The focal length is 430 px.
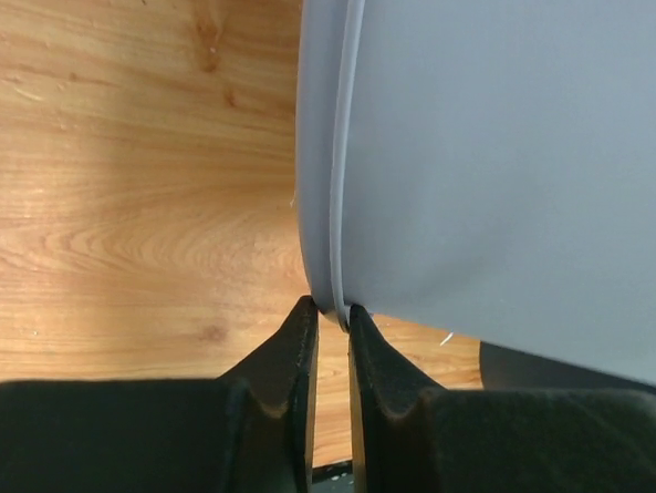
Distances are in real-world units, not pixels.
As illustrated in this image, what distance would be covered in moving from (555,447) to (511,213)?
0.12m

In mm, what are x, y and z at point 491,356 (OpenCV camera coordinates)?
(151, 101, 391)

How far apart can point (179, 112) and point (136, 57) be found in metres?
0.03

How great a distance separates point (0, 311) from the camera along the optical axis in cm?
21.7

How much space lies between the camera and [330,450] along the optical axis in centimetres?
33.9

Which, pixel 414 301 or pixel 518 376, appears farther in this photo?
pixel 518 376

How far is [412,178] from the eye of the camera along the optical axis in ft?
0.42

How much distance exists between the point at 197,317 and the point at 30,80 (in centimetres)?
14.8

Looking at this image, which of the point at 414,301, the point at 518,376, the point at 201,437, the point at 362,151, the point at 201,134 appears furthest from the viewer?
the point at 518,376

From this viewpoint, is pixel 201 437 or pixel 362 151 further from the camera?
pixel 362 151

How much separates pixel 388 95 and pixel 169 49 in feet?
0.53

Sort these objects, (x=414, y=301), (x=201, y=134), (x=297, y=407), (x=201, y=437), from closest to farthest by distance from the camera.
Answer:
(x=201, y=437), (x=297, y=407), (x=414, y=301), (x=201, y=134)

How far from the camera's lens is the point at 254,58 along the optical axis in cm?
24.8

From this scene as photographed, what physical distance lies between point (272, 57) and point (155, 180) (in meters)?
0.10

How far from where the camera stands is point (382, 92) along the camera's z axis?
0.12 m

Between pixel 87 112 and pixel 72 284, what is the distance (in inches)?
3.50

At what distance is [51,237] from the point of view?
220 millimetres

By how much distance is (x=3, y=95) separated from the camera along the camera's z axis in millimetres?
200

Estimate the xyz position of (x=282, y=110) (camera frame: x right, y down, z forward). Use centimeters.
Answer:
(-2.7, -8.2, 26.2)

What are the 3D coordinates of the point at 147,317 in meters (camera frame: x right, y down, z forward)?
(-0.105, 0.041, 0.251)

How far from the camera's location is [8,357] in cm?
22.3

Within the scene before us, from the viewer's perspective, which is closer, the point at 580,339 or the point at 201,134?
the point at 580,339

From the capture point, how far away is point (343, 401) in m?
0.33
